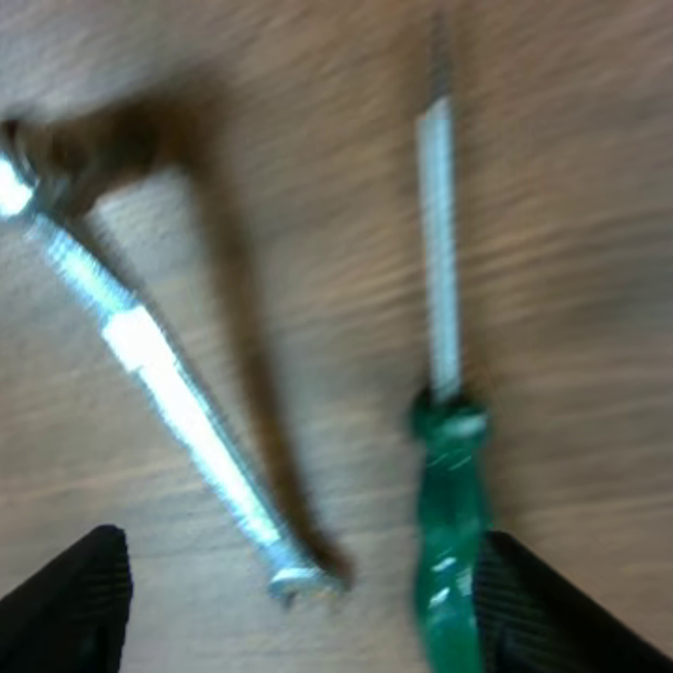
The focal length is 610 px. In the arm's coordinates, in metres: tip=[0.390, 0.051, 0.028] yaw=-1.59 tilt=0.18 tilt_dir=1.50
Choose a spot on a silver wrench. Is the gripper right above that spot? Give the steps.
Silver wrench: at (42, 167)
Where the gripper would land: (335, 420)
Error right in the image: about -0.039 m
Error up in the image: about 0.057 m
Image right, in the arm's axes = (cos(yaw), sin(yaw)) = (cos(-1.59), sin(-1.59)) = (-0.019, -1.000)
Image up, in the arm's axes = (-sin(yaw), cos(yaw)) = (1.000, -0.019)
Move = error right * image right + error up * image up = -0.039 * (-0.019, -1.000) + 0.057 * (1.000, -0.019) = (0.058, 0.038) m
New position = tip + move = (0.390, 0.051) + (0.058, 0.038) = (0.448, 0.089) m
Distance to move = sqrt(0.058^2 + 0.038^2) = 0.069 m
Lined up (within 0.02 m)? 0.069 >= 0.02, so no
